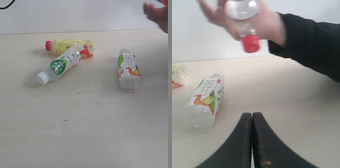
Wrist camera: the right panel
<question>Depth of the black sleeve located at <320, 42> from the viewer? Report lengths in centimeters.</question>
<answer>Maybe 34.0 centimeters.</answer>
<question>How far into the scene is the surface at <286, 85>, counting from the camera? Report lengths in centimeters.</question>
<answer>Approximately 50.0 centimeters.</answer>
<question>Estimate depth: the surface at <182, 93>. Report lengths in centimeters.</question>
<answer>49.5 centimeters, roughly.</answer>
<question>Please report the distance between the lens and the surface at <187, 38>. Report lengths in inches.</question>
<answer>Somewhere near 25.4 inches.</answer>
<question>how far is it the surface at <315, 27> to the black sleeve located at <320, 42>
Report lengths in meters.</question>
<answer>Somewhere around 0.031 meters.</answer>
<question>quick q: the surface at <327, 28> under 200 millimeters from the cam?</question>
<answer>no</answer>
